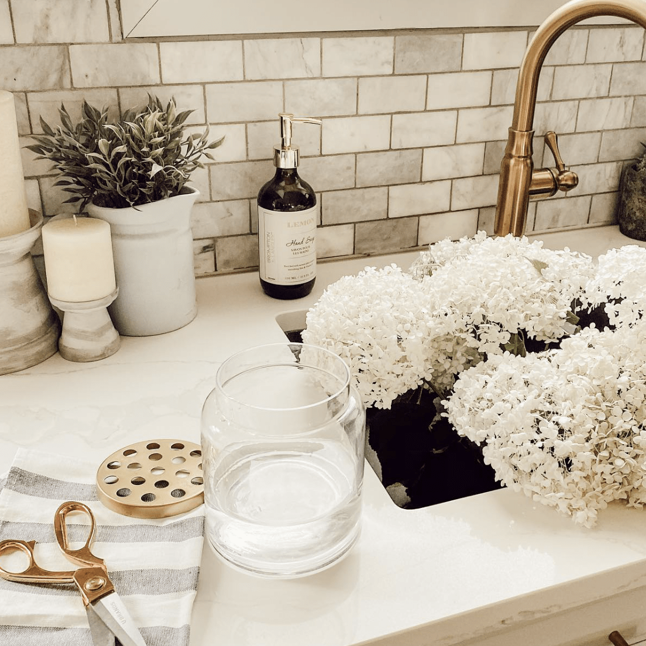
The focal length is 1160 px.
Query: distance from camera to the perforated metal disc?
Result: 1.04 metres
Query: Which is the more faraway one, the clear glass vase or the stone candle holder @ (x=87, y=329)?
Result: the stone candle holder
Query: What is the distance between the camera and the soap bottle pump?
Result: 1.35 metres
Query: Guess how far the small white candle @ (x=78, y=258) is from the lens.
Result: 1.21 metres
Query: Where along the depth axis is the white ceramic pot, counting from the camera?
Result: 1.28 metres
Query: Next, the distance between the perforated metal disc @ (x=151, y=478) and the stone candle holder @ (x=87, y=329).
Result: 0.26 metres
